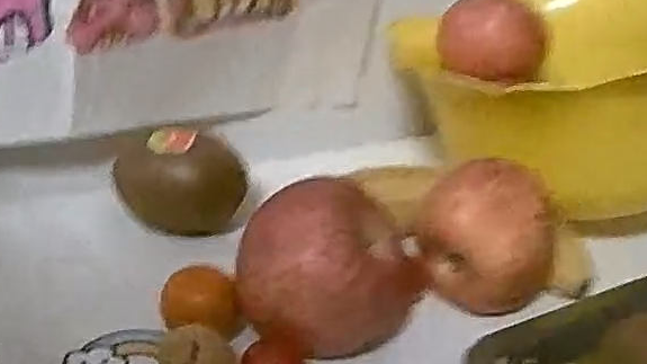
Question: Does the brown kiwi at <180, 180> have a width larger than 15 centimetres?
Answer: No.

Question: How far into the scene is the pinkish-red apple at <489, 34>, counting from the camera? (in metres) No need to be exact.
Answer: 0.47 metres.

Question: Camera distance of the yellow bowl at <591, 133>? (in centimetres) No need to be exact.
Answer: 38 centimetres.

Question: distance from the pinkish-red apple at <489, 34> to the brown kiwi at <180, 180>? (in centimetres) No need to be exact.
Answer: 20 centimetres.

